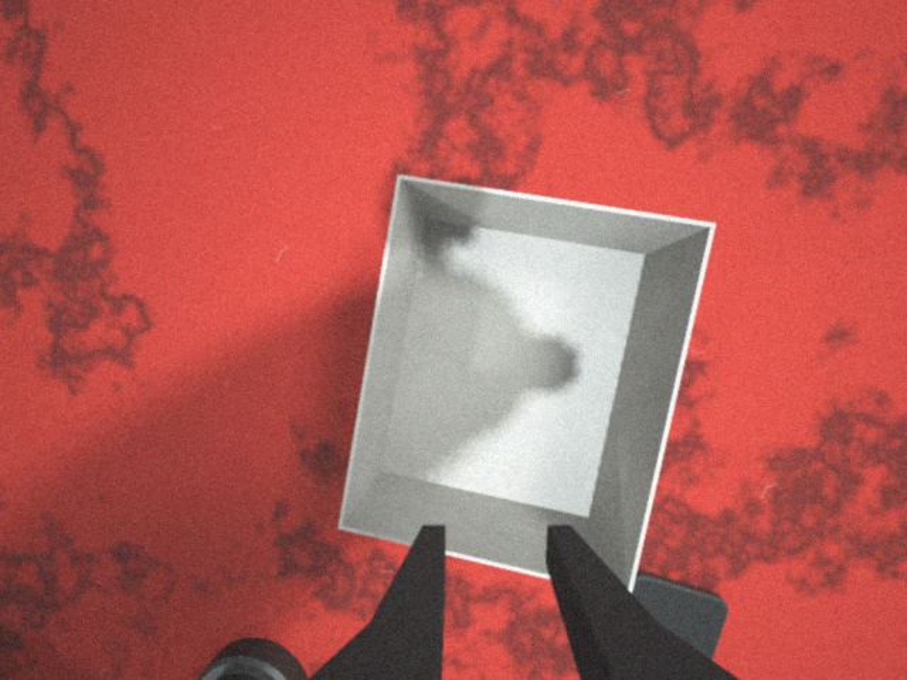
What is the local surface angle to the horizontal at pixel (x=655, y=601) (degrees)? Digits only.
0
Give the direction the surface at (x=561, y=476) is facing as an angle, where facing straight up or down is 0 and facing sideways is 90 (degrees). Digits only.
0
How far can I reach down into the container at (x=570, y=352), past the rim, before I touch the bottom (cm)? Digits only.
7.6
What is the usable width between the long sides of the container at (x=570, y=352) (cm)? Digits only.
15.7
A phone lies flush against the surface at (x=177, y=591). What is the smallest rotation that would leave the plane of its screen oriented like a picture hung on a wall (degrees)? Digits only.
90
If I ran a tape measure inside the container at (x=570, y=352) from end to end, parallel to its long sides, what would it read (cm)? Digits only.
19.2
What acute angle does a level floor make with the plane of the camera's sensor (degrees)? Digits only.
6
